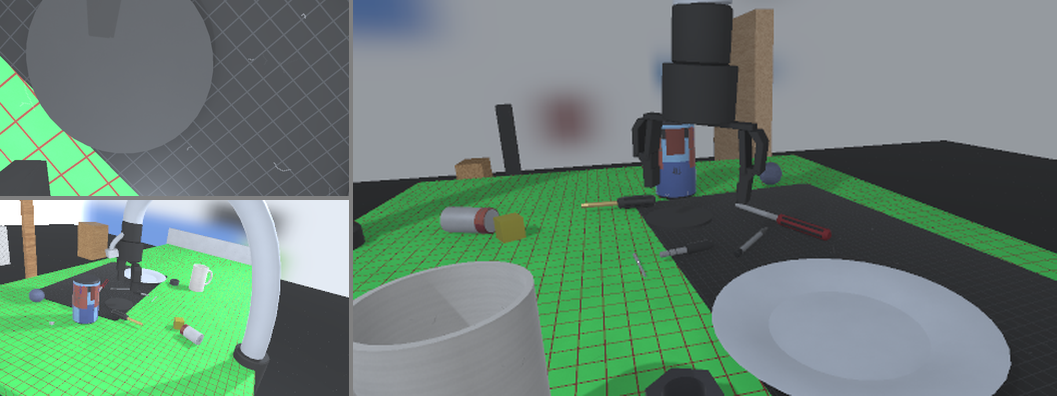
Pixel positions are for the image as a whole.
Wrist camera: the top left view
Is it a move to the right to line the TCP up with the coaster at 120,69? No
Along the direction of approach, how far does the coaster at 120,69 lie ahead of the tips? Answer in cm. 5 centimetres
